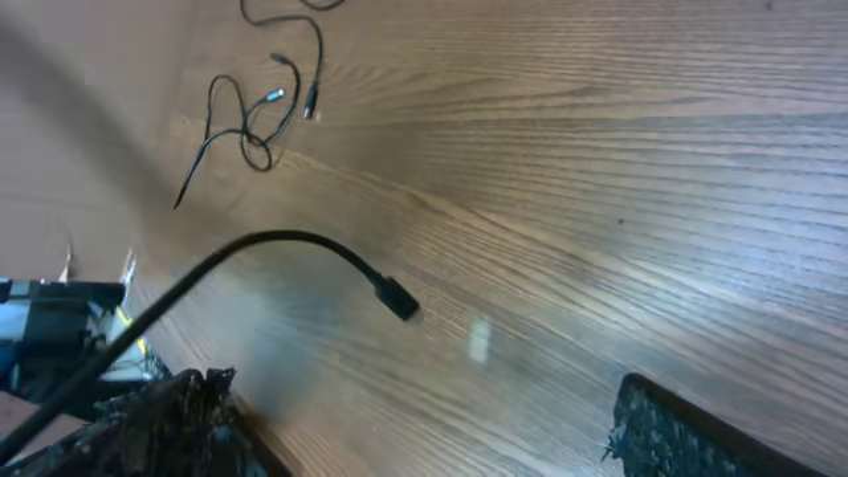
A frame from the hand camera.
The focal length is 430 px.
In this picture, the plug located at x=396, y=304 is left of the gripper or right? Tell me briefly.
Pretty sure it's left.
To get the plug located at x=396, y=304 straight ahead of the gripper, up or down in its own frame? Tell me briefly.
Move the gripper down.
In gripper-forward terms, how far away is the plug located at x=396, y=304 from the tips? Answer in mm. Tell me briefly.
Something like 298 mm.
